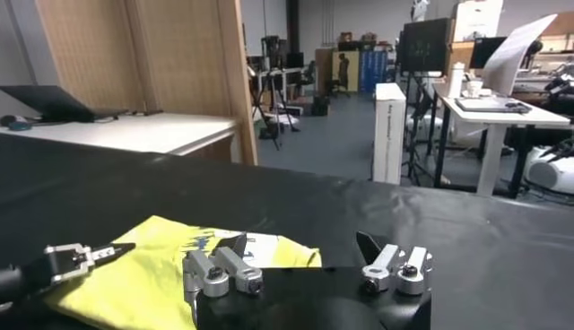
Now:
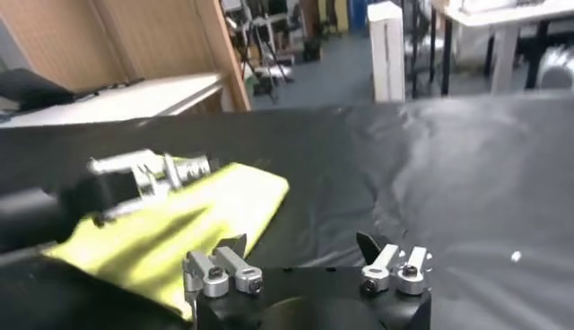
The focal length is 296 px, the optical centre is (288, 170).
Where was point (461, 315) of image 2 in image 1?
out of view
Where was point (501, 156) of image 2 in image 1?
[473, 254]
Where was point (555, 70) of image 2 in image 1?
[540, 165]
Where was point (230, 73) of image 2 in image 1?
[244, 121]
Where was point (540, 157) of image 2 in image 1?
[504, 261]
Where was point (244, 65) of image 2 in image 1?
[255, 109]
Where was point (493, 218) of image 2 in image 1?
[458, 311]
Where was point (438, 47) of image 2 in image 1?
[437, 123]
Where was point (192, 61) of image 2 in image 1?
[210, 102]
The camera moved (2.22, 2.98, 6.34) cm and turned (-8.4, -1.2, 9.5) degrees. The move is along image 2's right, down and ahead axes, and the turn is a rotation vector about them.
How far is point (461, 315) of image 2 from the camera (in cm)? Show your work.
Match in image 1: out of view, so can't triangulate
Estimated depth: about 21.0 cm
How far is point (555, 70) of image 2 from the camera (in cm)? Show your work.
Match in image 1: (540, 165)
Lens distortion: small
Corrected for the turn = (540, 165) rotated by (8.4, 1.2, -9.5) degrees = (549, 77)
Shift in y = 77 - 70 = 7 px, too small to triangulate
Estimated depth: about 206.2 cm
